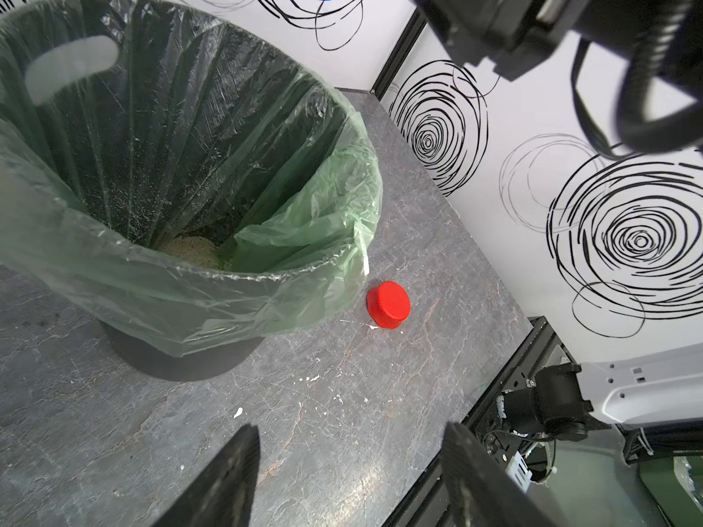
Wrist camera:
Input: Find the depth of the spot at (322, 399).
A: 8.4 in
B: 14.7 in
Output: B
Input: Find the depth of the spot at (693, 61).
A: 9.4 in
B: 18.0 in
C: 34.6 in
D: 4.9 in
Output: D
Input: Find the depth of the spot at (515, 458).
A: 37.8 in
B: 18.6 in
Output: B
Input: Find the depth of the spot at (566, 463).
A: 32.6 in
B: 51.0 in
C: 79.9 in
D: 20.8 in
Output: D
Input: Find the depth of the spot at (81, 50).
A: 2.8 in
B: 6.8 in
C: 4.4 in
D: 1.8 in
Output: B
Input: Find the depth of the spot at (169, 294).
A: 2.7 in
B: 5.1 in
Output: B
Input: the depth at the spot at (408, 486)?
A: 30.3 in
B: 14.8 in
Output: B
